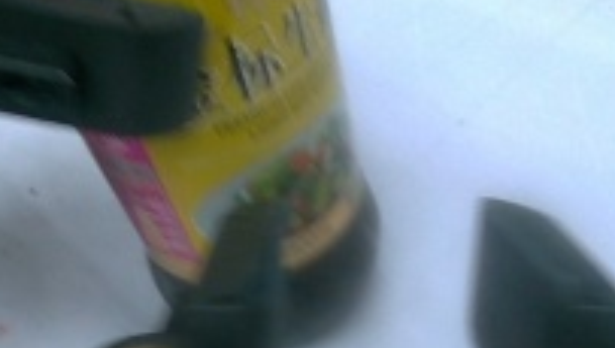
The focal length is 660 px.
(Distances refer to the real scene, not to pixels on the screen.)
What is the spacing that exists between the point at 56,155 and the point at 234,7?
172mm

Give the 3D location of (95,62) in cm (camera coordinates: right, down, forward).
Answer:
(-3.2, -1.7, 10.3)

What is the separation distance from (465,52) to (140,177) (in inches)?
6.91

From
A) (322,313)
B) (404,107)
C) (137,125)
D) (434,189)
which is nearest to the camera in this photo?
(137,125)

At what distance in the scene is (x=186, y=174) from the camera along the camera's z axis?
0.439ft

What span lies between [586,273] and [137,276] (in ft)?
0.521

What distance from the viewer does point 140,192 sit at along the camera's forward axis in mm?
141

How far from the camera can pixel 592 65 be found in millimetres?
256

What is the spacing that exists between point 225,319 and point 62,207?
0.184m

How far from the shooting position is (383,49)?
11.10 inches

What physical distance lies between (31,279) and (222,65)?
0.133 metres

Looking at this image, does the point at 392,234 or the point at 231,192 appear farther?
the point at 392,234

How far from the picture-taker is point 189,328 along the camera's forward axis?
0.073 metres

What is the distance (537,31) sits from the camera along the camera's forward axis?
277 millimetres

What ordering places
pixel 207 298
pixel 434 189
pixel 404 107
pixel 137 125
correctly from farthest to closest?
pixel 404 107
pixel 434 189
pixel 137 125
pixel 207 298

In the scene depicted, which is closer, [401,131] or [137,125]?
[137,125]

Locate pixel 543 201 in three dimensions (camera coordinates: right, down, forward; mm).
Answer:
(75, 9, 207)

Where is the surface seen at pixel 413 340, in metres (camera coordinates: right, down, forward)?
(0.029, 0.046, 0.177)

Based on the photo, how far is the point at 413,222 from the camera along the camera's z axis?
8.21 inches

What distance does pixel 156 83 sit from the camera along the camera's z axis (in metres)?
0.105

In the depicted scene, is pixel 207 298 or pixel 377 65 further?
pixel 377 65

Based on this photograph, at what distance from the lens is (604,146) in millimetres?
222

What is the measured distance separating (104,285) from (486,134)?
0.458 feet
